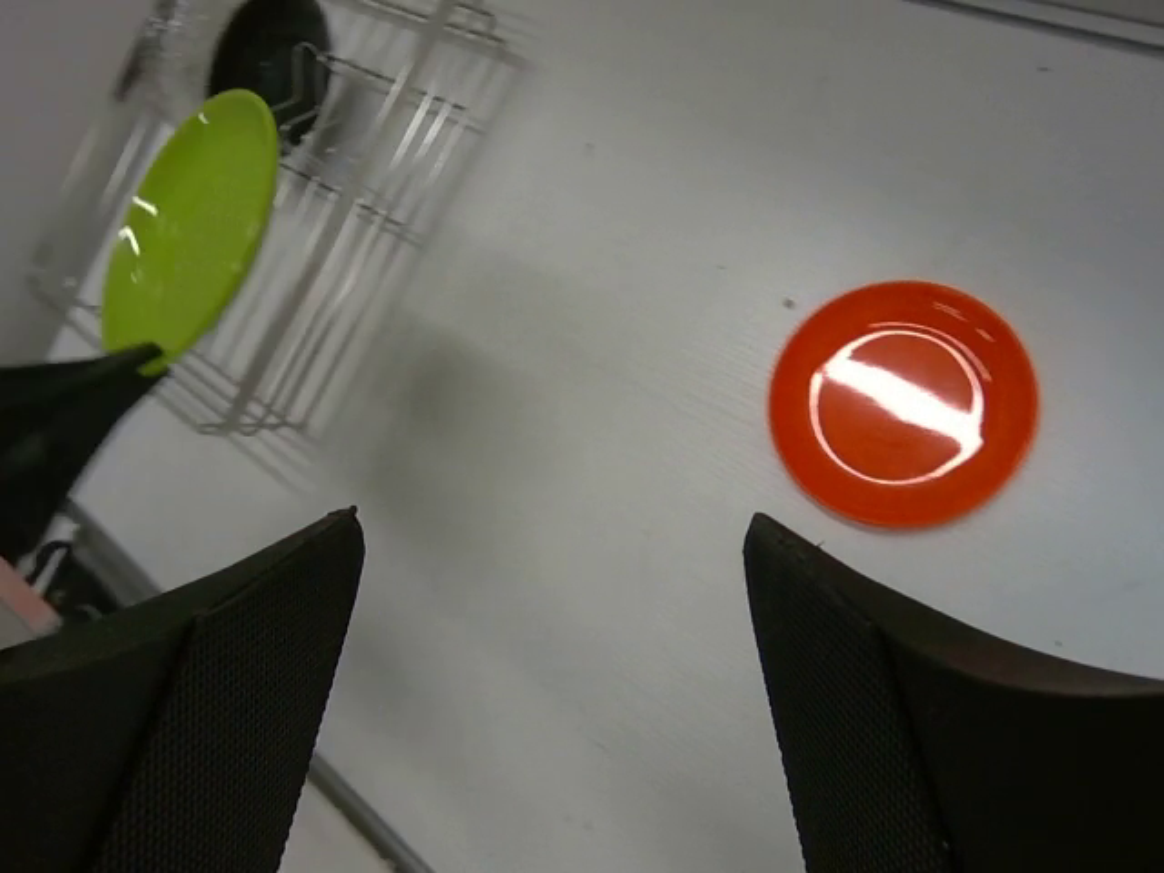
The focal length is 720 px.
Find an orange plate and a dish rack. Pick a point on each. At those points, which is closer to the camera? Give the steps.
Orange plate: pixel (903, 401), depth ≈ 43.9 cm
Dish rack: pixel (422, 73), depth ≈ 63.4 cm
Comparison: 43.9 < 63.4
Answer: orange plate
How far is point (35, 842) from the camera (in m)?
0.064
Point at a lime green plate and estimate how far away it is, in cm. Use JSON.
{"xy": [191, 231], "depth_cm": 36.6}
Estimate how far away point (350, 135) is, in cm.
65.7
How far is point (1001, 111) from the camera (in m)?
0.442
